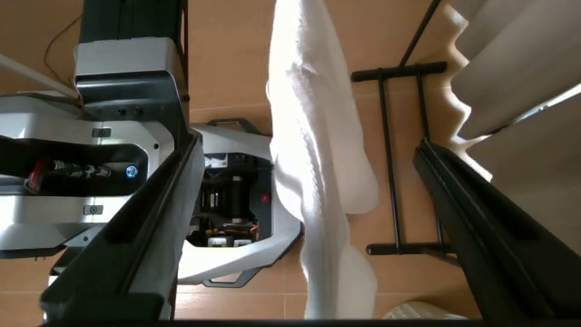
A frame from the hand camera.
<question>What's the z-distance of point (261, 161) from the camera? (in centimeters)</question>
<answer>The camera is 102.7 cm from point (261, 161).</answer>
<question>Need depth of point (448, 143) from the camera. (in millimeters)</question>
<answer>Looks like 1138 mm.</answer>
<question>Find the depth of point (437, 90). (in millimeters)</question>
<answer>The depth is 1170 mm.</answer>
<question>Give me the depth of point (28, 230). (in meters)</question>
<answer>Maybe 0.343 m.</answer>
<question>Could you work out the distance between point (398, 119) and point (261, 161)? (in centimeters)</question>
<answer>They're about 58.2 cm apart.</answer>
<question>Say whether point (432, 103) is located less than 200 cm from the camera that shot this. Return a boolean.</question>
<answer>true</answer>
